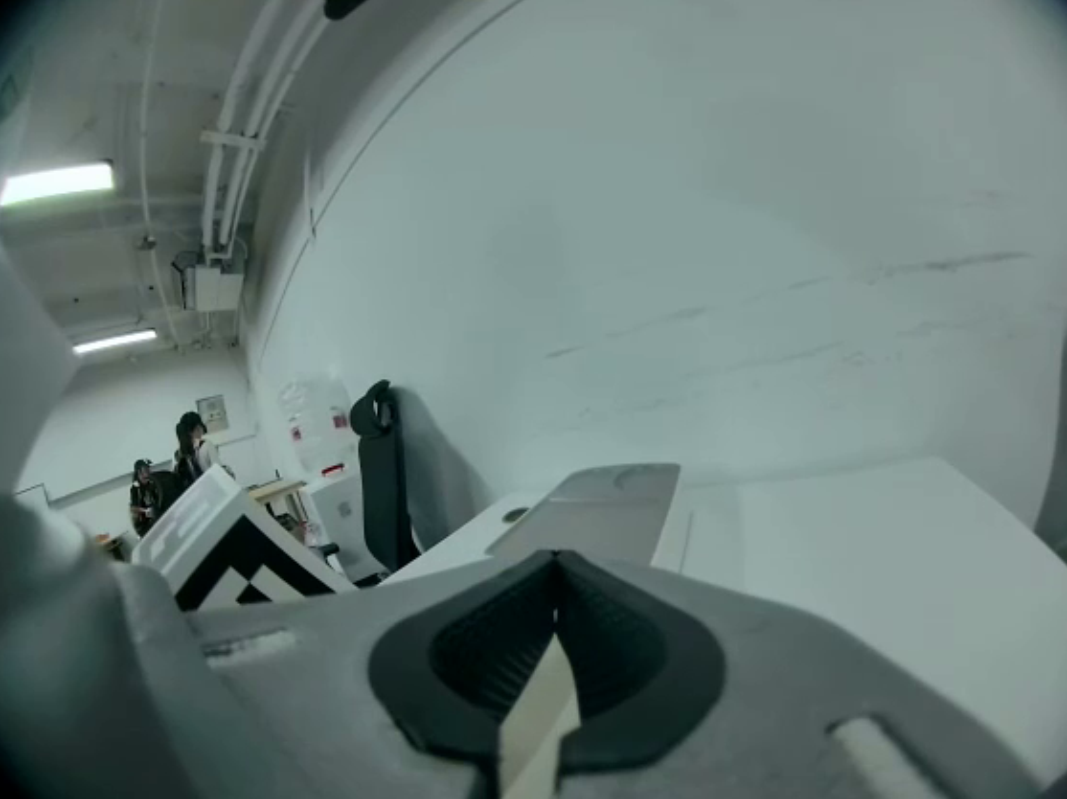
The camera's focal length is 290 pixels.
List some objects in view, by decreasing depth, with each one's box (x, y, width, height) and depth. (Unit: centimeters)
1. black office chair: [351, 379, 69, 192]; 77.5 cm
2. gray flat panel: [488, 464, 192, 101]; 35.0 cm

